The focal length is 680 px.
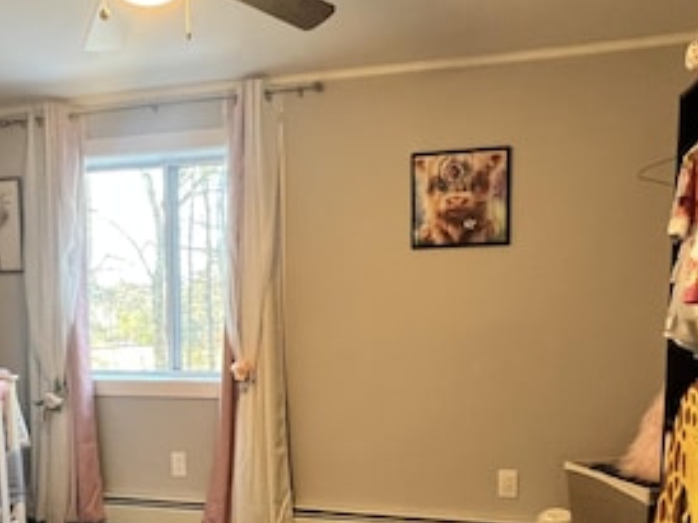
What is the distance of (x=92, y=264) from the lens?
3.40 meters

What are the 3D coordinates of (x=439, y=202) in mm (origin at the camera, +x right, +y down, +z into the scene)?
(374, -226, 3086)

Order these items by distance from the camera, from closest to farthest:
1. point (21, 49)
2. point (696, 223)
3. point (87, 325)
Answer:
1. point (696, 223)
2. point (21, 49)
3. point (87, 325)

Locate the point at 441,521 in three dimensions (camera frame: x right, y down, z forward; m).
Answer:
(0.42, 1.20, 2.99)

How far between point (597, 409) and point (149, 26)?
92.5 inches

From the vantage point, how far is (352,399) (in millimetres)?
3114

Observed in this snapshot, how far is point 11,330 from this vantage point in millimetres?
3450

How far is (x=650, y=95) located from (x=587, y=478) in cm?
154

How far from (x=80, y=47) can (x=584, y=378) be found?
2.48m

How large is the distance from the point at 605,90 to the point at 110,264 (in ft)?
7.84

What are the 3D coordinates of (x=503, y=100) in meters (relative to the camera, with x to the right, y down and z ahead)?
(0.62, -0.64, 3.08)

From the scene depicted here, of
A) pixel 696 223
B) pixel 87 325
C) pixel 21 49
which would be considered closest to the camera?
pixel 696 223

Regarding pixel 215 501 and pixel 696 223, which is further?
pixel 215 501

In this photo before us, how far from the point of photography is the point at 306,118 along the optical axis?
10.6 ft

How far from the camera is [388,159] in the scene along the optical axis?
124 inches

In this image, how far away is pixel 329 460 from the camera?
311 centimetres

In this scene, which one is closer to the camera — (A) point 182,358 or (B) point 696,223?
(B) point 696,223

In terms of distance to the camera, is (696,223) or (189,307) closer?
(696,223)

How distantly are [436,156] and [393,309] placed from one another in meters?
0.68

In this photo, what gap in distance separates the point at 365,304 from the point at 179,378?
1.02 metres

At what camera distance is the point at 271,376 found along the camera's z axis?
3064mm

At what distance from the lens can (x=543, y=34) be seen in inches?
114

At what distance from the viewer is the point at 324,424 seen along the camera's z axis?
313cm
